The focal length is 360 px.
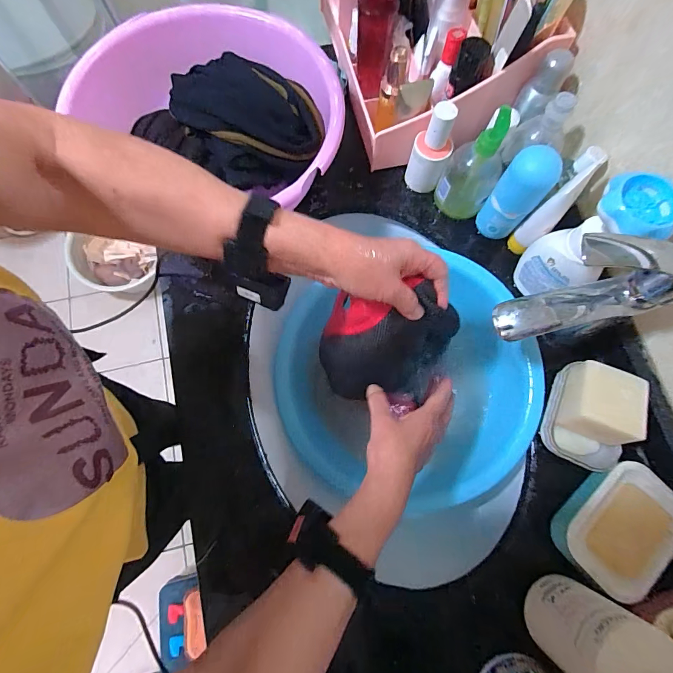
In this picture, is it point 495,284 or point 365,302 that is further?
point 495,284

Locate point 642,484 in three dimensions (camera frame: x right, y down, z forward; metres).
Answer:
(0.335, 0.162, 0.397)

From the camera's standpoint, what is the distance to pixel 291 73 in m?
0.487

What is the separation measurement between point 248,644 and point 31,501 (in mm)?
172

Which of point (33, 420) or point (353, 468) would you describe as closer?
point (33, 420)

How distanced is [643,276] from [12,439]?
0.490 meters

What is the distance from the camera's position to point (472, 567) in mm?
413

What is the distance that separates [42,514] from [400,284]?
271mm

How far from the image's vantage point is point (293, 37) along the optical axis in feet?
1.538

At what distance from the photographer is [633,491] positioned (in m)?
0.396

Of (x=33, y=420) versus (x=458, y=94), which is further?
(x=458, y=94)

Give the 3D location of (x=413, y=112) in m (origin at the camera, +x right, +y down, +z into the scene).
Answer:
(0.097, -0.282, 0.457)

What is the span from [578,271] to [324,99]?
1.261 ft

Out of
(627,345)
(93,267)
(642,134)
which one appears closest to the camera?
(642,134)

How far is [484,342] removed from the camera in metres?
0.510

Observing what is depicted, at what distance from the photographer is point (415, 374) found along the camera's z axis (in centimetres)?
50.5

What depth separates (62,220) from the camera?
0.258 meters

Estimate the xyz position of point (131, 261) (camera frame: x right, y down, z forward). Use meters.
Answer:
(-0.705, -0.260, 1.250)

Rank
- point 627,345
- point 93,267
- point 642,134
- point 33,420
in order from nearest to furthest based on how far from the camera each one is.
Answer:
point 33,420 < point 642,134 < point 627,345 < point 93,267

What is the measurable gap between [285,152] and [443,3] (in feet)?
0.868

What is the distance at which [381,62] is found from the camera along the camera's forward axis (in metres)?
0.520

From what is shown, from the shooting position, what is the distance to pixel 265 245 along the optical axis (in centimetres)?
27.8

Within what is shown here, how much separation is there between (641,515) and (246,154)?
60.4cm
